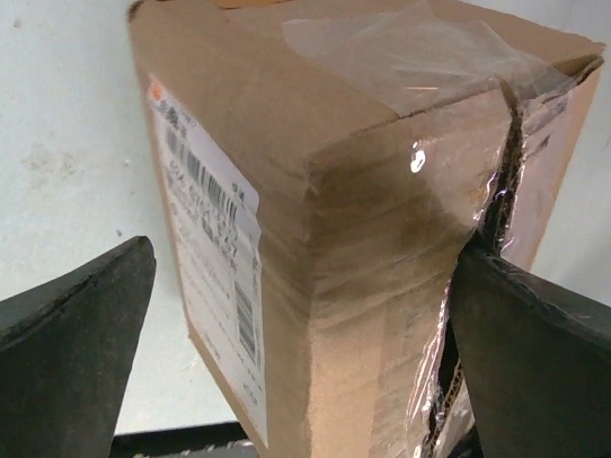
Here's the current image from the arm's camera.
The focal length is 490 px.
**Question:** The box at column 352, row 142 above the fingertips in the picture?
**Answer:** yep

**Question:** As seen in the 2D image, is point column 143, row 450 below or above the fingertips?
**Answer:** below

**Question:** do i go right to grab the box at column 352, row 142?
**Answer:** yep

